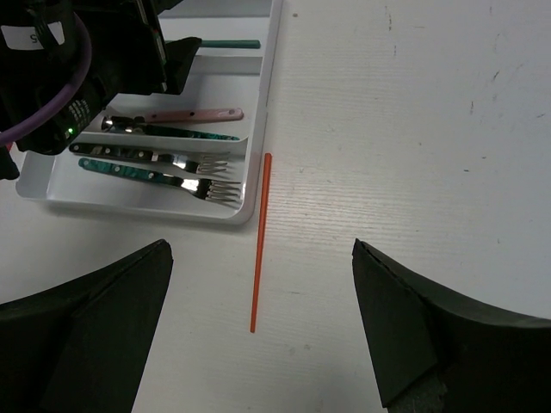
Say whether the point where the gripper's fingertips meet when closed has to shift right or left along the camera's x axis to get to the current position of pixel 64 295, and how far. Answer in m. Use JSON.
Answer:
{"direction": "left", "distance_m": 0.047}

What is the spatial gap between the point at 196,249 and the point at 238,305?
0.075 meters

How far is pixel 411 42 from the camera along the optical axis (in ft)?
1.216

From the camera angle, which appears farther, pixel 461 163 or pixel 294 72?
pixel 294 72

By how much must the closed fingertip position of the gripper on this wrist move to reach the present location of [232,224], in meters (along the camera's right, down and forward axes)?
(-0.040, -0.003, 0.212)

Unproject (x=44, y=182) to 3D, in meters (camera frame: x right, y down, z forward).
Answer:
(-0.281, -0.035, 0.405)

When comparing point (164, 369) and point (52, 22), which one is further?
point (164, 369)

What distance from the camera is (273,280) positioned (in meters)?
0.345

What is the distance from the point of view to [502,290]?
12.03 inches

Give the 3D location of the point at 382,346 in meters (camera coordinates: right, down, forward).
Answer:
(0.035, 0.043, 0.108)

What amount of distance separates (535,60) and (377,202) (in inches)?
8.64

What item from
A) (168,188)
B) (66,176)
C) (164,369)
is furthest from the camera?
(66,176)

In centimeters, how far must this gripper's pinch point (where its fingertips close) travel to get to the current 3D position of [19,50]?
18.2

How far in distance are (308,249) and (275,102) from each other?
0.559ft

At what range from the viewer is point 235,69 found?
0.394m

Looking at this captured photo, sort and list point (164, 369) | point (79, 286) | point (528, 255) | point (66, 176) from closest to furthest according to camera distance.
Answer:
point (79, 286)
point (528, 255)
point (164, 369)
point (66, 176)

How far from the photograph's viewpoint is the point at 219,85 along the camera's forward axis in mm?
397

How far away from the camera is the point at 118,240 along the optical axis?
1.261 ft

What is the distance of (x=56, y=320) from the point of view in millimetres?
71

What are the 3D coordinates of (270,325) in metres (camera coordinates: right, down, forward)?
(-0.005, 0.114, 0.337)

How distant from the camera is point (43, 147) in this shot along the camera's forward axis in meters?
0.234

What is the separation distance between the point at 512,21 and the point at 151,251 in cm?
43.6

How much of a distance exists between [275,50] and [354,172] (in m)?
0.177

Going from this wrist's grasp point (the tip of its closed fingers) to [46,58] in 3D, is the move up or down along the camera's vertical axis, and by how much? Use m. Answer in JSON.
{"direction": "up", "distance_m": 0.108}

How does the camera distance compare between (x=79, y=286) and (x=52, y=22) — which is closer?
(x=79, y=286)

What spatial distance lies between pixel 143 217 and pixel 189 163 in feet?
0.268

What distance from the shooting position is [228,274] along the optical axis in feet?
1.164
